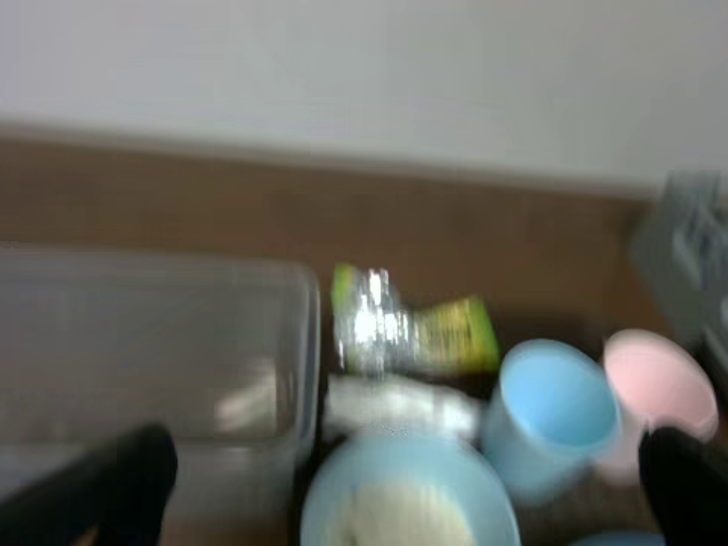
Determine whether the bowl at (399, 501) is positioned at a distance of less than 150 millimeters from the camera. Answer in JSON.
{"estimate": false}
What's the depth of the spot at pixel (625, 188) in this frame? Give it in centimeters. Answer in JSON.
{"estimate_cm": 65.1}
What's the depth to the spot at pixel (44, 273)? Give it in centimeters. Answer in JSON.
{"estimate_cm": 32.1}
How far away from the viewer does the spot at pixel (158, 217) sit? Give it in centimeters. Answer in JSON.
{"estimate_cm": 50.0}
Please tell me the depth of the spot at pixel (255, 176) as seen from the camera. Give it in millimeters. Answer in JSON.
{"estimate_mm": 569}
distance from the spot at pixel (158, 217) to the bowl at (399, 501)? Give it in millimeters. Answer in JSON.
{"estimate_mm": 354}
